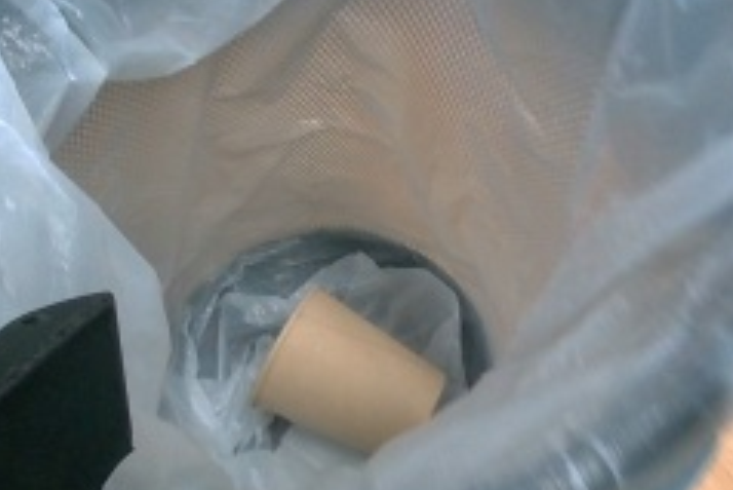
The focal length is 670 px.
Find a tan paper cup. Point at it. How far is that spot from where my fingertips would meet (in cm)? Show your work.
Where the fingertips would meet: at (443, 316), depth ≈ 11.2 cm
Tan paper cup: at (343, 383), depth ≈ 34.6 cm
Ahead = object depth − fingertip depth = 34.6 − 11.2 = 23.4 cm
Right of the fingertips ≈ -3.3 cm
Down from the fingertips ≈ 4.9 cm
Straight-line distance = √(ahead² + right² + down²) = √(23.4² + (-3.3)² + 4.9²) = 24.1 cm
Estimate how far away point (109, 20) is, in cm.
22.6
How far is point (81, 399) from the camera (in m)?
0.078
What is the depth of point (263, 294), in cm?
39.2
